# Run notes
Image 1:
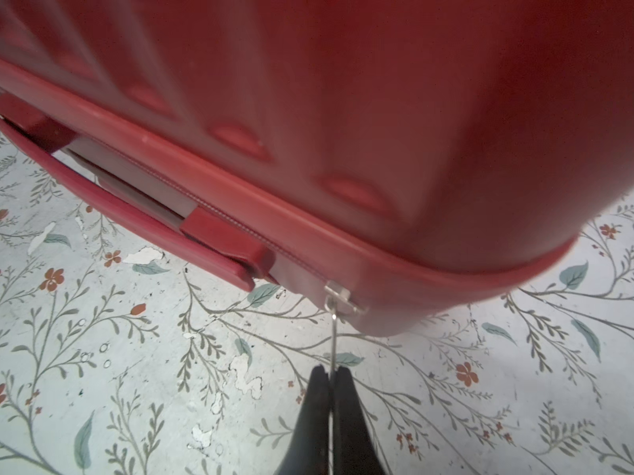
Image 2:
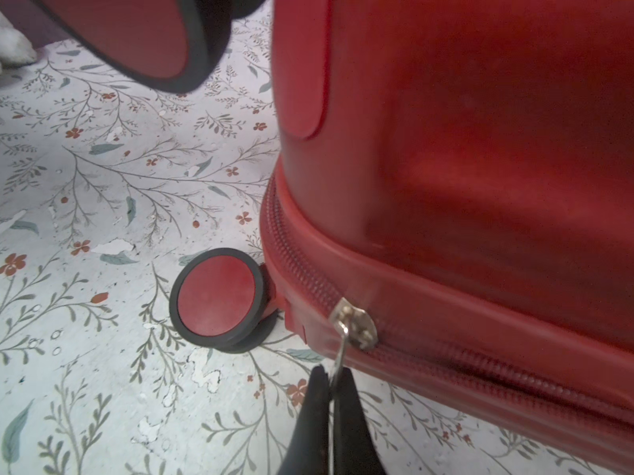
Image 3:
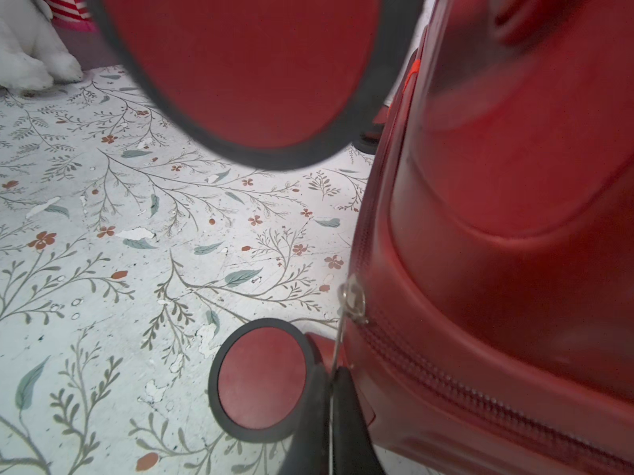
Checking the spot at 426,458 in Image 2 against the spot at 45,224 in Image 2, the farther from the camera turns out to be the spot at 45,224 in Image 2.
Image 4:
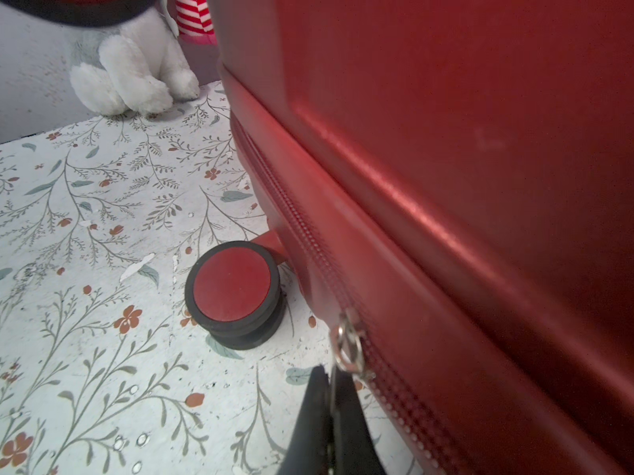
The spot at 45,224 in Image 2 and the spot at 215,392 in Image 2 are 22 centimeters apart.
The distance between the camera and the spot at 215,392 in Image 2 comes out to 18 centimeters.
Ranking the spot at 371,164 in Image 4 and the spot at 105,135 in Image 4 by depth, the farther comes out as the spot at 105,135 in Image 4.
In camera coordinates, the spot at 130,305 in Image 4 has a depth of 22 centimeters.
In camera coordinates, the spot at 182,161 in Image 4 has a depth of 33 centimeters.
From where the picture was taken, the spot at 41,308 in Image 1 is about 22 centimeters away.
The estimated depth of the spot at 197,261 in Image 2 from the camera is 18 centimeters.
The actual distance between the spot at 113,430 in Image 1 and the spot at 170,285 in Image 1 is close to 9 centimeters.
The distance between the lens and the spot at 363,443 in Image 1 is 6 centimeters.
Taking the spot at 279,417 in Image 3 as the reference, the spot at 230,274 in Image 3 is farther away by 7 centimeters.
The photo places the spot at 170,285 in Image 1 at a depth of 22 centimeters.
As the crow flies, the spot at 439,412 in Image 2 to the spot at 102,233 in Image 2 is 30 centimeters.
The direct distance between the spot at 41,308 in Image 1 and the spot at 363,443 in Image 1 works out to 28 centimeters.
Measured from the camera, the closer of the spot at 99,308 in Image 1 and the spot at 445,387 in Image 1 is the spot at 445,387 in Image 1.
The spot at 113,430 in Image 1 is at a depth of 18 centimeters.
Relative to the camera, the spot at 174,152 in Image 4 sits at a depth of 35 centimeters.
